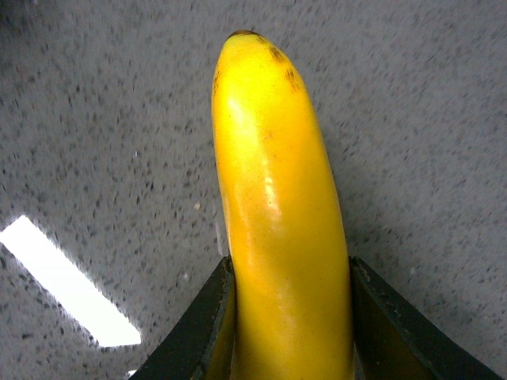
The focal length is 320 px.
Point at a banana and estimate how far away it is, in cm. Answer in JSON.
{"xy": [283, 225], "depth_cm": 8.1}
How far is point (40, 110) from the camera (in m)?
0.134
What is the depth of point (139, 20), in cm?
15.0
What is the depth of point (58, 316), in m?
0.119
